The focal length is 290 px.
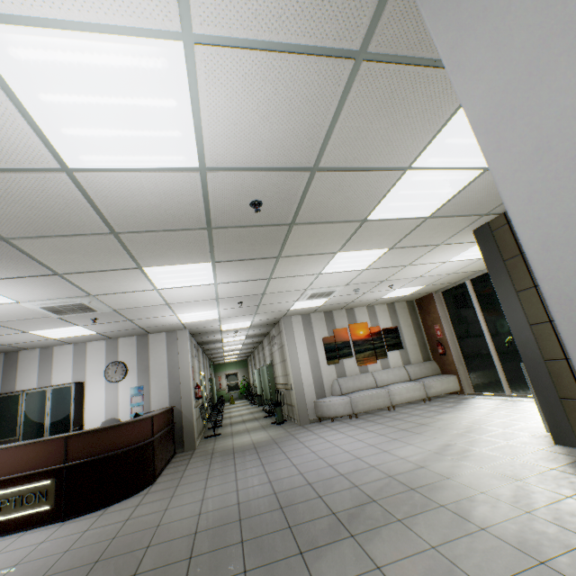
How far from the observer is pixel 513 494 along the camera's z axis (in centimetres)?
291

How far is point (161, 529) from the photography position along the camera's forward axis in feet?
11.5

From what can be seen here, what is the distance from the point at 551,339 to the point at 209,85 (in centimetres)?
496

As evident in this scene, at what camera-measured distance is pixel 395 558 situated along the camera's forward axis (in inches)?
90.4

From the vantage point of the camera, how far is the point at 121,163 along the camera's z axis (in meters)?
2.22

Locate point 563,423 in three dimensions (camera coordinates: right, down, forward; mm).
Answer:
(3659, 1797, 3820)

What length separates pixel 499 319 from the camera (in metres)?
7.65

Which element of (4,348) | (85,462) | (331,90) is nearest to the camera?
(331,90)

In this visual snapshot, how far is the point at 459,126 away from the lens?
2.46 m

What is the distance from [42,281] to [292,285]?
13.5 ft

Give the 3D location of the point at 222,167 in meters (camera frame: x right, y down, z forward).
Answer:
(-0.56, -1.03, 2.47)

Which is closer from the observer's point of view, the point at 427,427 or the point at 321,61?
the point at 321,61

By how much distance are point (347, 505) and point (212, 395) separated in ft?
55.0

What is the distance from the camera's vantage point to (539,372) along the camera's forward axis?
4.05m

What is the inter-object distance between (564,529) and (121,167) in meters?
4.53

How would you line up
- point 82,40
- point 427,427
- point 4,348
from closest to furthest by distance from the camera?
1. point 82,40
2. point 427,427
3. point 4,348

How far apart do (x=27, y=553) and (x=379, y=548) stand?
418 cm

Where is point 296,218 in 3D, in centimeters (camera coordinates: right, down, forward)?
(10, -85, 349)

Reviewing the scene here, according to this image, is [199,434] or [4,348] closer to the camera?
[4,348]

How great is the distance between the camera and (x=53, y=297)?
4.56 metres

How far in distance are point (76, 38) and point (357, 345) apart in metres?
9.35

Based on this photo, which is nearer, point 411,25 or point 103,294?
point 411,25

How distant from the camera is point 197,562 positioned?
270 centimetres
